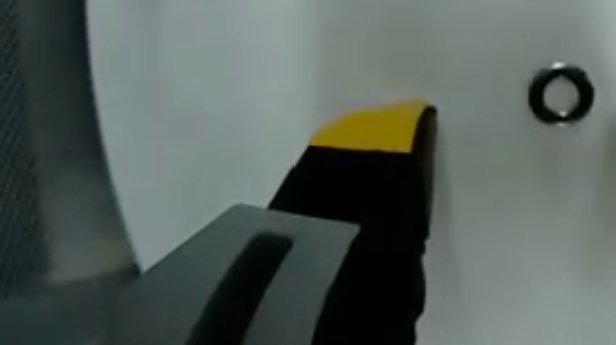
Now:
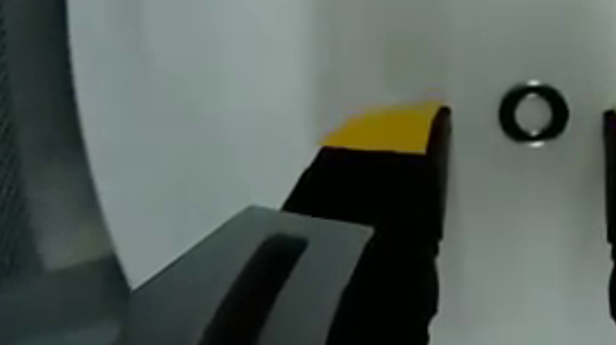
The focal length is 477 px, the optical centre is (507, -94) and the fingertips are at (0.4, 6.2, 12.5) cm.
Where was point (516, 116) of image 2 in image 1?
[545, 98]
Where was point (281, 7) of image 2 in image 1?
[307, 5]
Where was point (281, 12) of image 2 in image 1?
[307, 9]
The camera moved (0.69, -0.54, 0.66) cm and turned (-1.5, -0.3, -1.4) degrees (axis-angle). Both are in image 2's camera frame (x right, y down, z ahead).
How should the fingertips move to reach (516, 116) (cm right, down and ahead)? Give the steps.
Same point in image 1: (545, 98)
Lens distortion: large, but it has little effect on this depth
Without the rotation = (545, 98) rotated by (1.5, 0.3, 1.4) degrees = (543, 85)
Shift in y = 85 - 116 = -31 px
Pixels from centre = 85 - (-94) = 179 px
Depth = (focal length * move down - pixels from centre * move ahead) / shift = (477 * (-0.54) - 179 * 0.66) / (-31) = (-257.58 - 118.14) / (-31) = -375.72 / (-31) = 12.1 cm
Right of the camera: about 0.3 cm
Down from the camera: about 5.7 cm
From the fingertips = (right, down, depth) - fingertips = (0.3, 5.7, 12.1) - (0.4, 6.2, 12.5) = (-0.1, -0.5, -0.4) cm
Would closing now pinch that exact spot? yes
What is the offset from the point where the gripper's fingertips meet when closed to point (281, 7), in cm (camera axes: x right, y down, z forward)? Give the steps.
Same point in image 1: (307, 5)
Lens distortion: too large to triangulate
Depth: about 13.1 cm
Right of the camera: about -6.9 cm
Down from the camera: about 3.1 cm
From the fingertips = (right, down, depth) - fingertips = (-6.9, 3.1, 13.1) - (0.4, 6.2, 12.5) = (-7.3, -3.1, 0.6) cm
Would closing now pinch that exact spot? no
